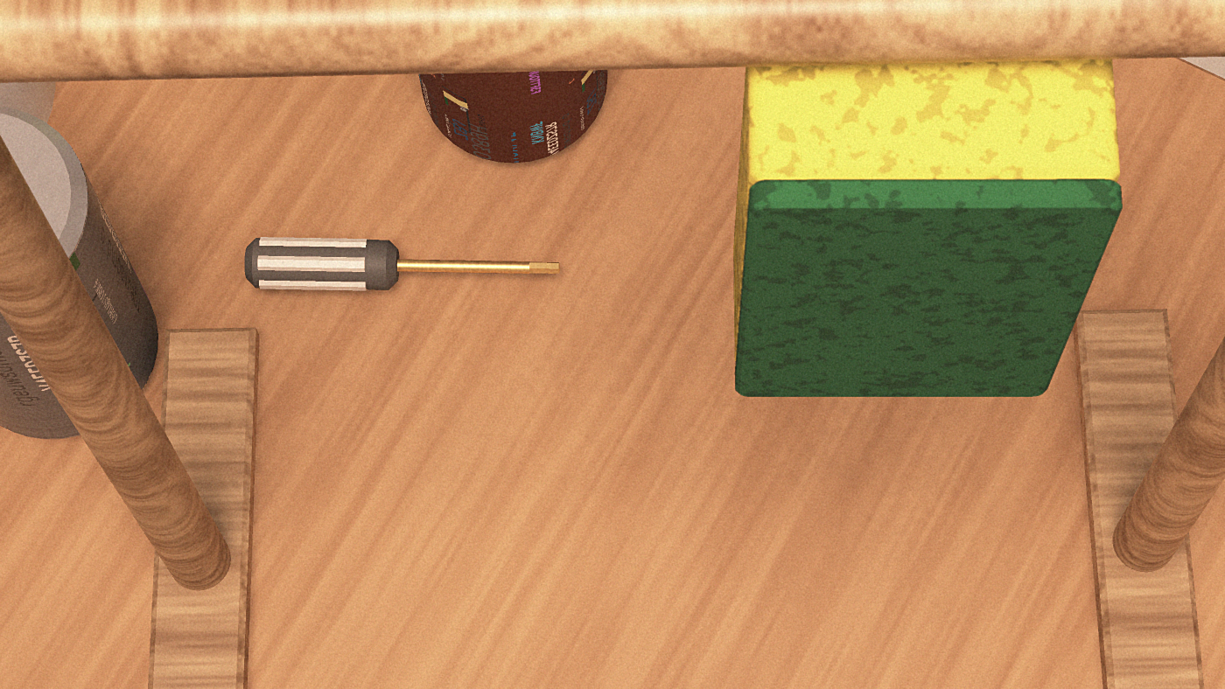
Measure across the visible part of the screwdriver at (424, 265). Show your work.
Actual span ≈ 10.4 cm
Opposite edges: (244, 262), (559, 268)
Span in the image = √((559 - 244)² + (268 - 262)²) = 315 px
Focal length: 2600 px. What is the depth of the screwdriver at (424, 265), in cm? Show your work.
Depth = focal length · actual span / span in the image = 2600 · 10.4 / 315 = 85.8 cm
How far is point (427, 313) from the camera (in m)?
0.87
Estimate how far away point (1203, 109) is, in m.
0.89
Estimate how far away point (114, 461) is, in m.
0.70
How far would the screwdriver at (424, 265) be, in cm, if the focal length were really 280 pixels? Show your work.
Depth = focal length · actual span / span in the image = 280 · 10.4 / 315 = 9.2 cm
